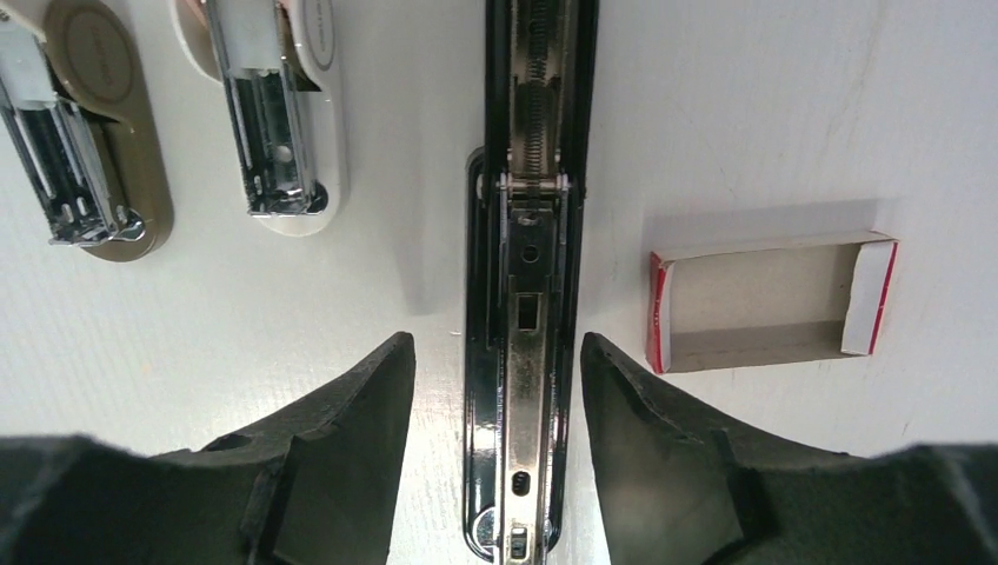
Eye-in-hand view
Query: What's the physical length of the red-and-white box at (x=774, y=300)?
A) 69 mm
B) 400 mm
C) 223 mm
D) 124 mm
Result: A)
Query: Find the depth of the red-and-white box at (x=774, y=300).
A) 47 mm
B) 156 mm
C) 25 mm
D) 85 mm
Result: B)
